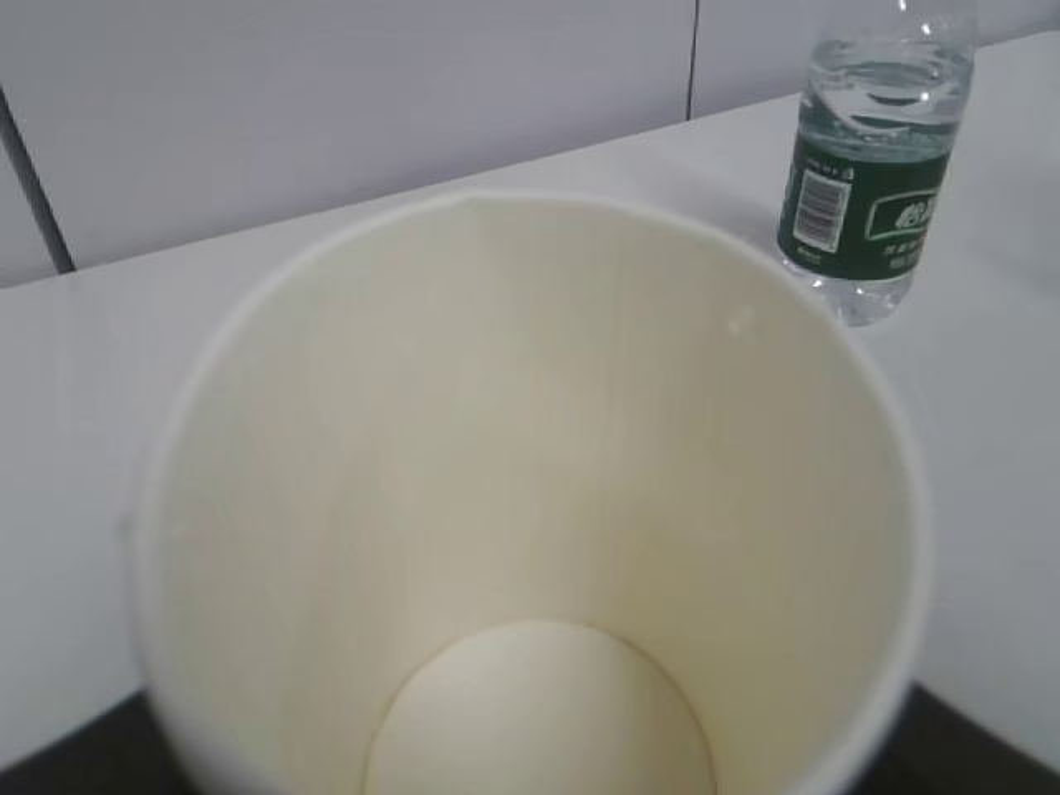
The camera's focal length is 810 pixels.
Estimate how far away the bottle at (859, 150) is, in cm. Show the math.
Actual size: about 5.5 cm
Edges: (798, 136), (945, 170)
Apparent size = sqrt((945 - 798)^2 + (170 - 136)^2) = 151 px
Distance = focal length * actual size / apparent size = 810 * 5.5 / 151 = 29.5 cm
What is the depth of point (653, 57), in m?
0.514
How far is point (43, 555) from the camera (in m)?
0.262
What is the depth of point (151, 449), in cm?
30.0
